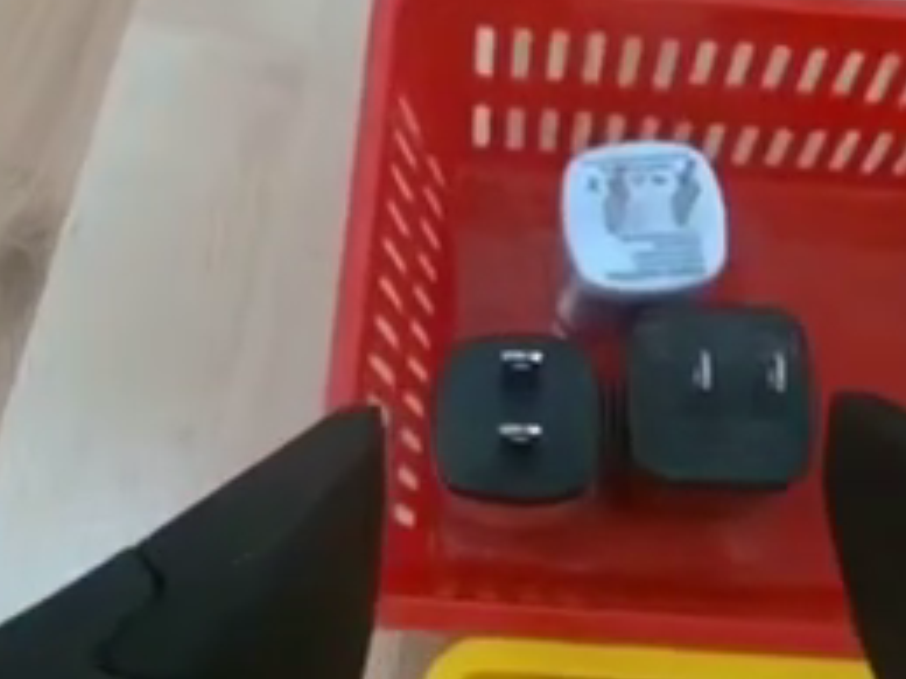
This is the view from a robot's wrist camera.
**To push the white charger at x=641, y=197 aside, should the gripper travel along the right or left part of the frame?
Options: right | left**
right

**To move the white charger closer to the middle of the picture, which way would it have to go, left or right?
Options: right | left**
left

